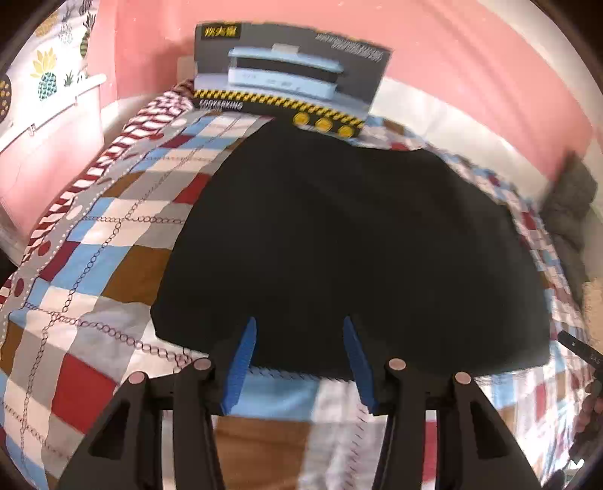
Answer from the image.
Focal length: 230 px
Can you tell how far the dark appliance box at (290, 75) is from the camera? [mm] 378 millimeters
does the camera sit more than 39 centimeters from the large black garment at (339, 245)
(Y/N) N
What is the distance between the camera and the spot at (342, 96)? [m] 0.401 meters
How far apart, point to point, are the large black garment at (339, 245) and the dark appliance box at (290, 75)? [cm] 43.1 centimeters
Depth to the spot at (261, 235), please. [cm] 16.7 centimeters
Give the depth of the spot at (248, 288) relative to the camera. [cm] 15.1 centimeters
